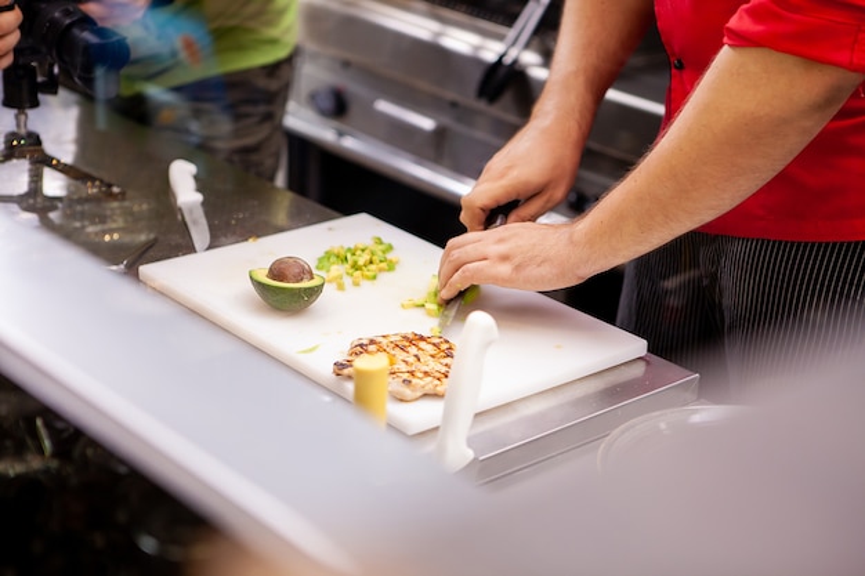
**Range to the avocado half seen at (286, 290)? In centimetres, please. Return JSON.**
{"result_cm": 230.1}

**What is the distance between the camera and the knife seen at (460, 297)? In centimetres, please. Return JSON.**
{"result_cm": 239.6}

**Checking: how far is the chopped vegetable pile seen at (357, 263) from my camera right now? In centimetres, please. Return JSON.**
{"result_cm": 251.7}

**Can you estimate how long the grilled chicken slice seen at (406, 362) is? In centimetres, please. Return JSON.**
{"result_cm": 14.1}

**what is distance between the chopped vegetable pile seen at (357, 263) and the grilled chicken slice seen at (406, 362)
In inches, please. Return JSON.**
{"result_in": 14.9}

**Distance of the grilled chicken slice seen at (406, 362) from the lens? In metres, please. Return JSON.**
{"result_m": 2.169}

